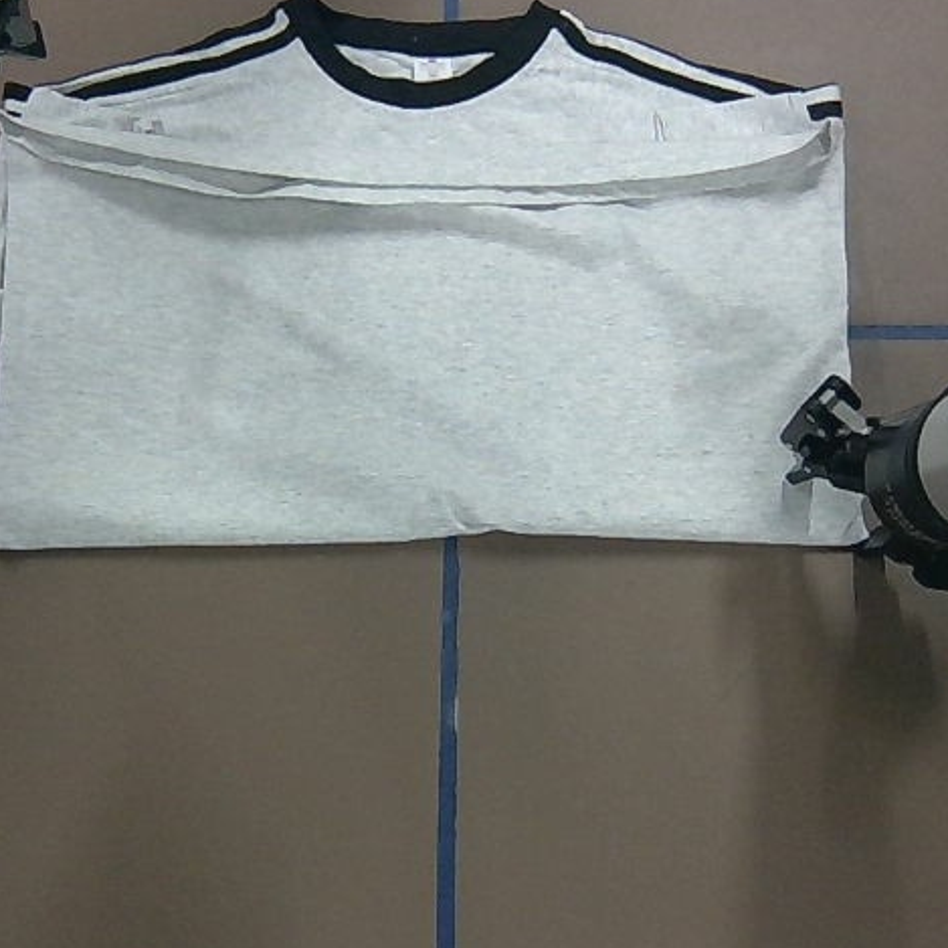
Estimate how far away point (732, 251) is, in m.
0.90
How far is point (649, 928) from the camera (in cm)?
76.9
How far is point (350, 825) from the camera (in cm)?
78.9
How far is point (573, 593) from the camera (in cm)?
83.9
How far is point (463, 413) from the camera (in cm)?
86.5
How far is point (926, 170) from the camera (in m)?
0.94
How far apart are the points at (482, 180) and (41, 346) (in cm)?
29.7
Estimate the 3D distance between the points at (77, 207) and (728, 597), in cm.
47.5
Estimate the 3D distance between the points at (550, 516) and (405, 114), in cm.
30.7
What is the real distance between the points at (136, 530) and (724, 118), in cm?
47.0
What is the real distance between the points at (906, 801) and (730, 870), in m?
0.11
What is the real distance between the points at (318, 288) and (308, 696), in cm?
26.3
